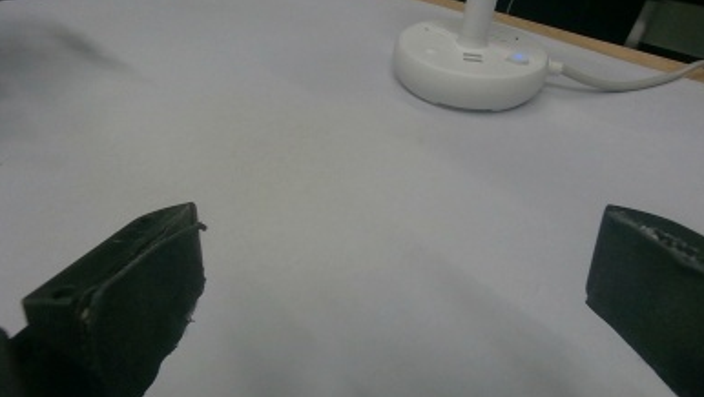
Question: Can you tell how far pixel (205, 376) is from the camera? [centimetres]
Answer: 14.4

Question: Tell me: pixel (650, 343) or pixel (259, 117), which is nearer the camera?
Answer: pixel (650, 343)

Question: distance camera pixel (692, 15)
[centimetres]
Answer: 138.5

Question: For the log: distance between pixel (692, 15) and pixel (2, 195)? [centimetres]
Answer: 193.0

Question: Distance of pixel (258, 305) from the lens? [centimetres]
Answer: 16.7

Question: camera to pixel (320, 173) distance pls
[centimetres]
Answer: 23.1

Question: Please tell me the depth of pixel (2, 195) as seen from the camera. [centimetres]
Answer: 20.9

